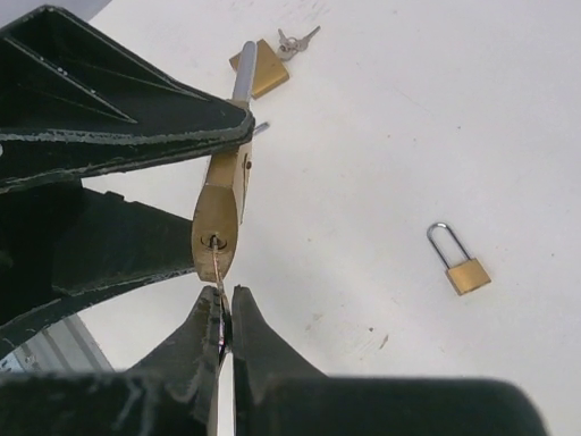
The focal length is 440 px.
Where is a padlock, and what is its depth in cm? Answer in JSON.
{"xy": [468, 275], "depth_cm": 41.1}
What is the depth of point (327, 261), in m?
0.460
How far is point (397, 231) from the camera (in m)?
0.450
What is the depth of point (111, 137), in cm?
12.8
